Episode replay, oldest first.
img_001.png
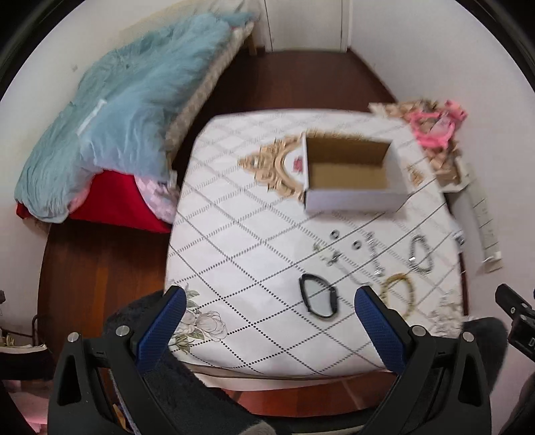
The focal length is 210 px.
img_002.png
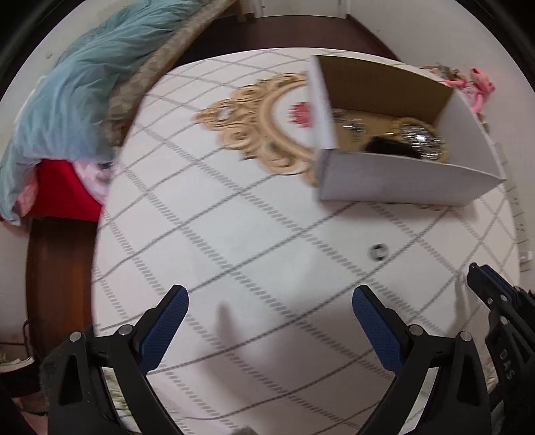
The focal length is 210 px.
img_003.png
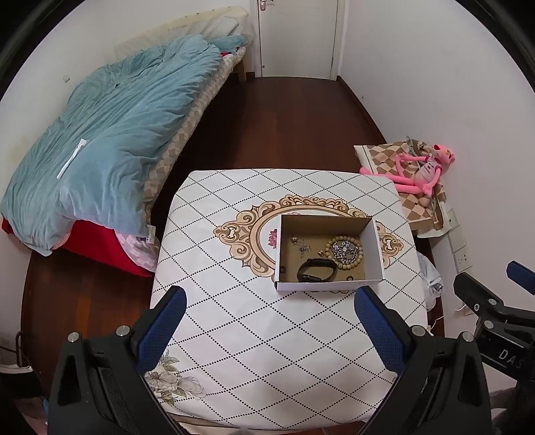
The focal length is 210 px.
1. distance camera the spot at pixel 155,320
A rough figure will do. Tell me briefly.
Looks like 7 cm.
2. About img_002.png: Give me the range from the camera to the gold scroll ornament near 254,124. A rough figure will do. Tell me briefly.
Roughly 20 cm from the viewpoint.
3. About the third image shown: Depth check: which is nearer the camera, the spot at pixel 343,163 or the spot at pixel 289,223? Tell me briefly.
Closer: the spot at pixel 289,223
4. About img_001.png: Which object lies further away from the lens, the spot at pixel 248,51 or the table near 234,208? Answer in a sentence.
The spot at pixel 248,51 is more distant.
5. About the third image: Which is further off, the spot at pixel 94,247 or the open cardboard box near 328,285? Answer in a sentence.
That's the spot at pixel 94,247.
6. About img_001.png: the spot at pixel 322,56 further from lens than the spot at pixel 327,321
yes
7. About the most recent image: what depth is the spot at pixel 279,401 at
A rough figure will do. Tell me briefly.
About 26 cm.
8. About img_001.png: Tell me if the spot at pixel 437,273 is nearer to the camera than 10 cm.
no
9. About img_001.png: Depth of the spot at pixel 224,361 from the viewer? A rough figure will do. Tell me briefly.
Around 27 cm.
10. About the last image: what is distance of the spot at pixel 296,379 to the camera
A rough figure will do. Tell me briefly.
Looks like 28 cm.
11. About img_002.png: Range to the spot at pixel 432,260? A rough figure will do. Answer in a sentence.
It's roughly 14 cm from the lens.
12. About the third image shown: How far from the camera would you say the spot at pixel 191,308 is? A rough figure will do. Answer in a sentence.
The camera is 35 cm from the spot at pixel 191,308.
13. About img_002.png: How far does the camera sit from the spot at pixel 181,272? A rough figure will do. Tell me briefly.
16 cm, roughly.
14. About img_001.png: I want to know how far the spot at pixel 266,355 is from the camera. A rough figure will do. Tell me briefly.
Depth: 27 cm.
